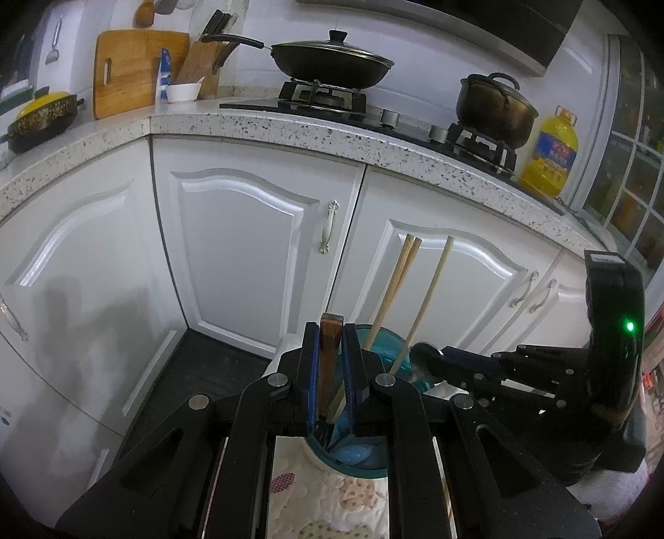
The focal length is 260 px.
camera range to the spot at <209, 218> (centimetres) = 49.2
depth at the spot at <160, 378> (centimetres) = 65.4
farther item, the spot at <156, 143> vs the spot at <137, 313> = spot at <137, 313>
